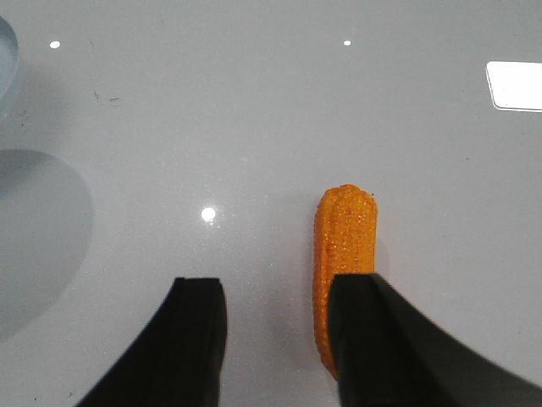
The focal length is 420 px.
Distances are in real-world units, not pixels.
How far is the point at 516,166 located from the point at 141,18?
436 mm

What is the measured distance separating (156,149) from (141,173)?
0.029 m

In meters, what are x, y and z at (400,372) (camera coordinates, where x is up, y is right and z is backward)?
(-0.034, 0.025, -0.081)

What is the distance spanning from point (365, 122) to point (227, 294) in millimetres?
210

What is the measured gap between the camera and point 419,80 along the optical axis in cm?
43.0

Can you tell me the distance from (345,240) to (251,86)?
217 mm

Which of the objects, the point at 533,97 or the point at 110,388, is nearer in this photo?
the point at 110,388

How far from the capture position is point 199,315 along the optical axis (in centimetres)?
9.5

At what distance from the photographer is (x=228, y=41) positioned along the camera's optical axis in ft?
1.563

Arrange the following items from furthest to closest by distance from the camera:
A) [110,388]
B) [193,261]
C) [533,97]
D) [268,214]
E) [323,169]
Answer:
[533,97] → [323,169] → [268,214] → [193,261] → [110,388]

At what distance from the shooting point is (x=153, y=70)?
0.454 m

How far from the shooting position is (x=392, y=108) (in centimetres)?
41.1

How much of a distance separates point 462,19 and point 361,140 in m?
0.222

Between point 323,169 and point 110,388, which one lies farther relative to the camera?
point 323,169

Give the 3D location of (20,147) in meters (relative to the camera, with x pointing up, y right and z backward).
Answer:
(0.043, -0.235, -0.399)

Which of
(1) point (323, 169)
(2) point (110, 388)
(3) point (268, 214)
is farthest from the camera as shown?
(1) point (323, 169)

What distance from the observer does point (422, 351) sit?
8.0 centimetres

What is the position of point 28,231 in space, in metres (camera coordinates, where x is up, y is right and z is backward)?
(-0.032, -0.198, -0.348)

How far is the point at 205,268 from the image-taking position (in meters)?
0.325

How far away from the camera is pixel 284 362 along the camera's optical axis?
0.286 meters

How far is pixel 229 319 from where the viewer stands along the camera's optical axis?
0.303 metres

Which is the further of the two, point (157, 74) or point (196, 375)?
point (157, 74)

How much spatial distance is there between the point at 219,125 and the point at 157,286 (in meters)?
0.167
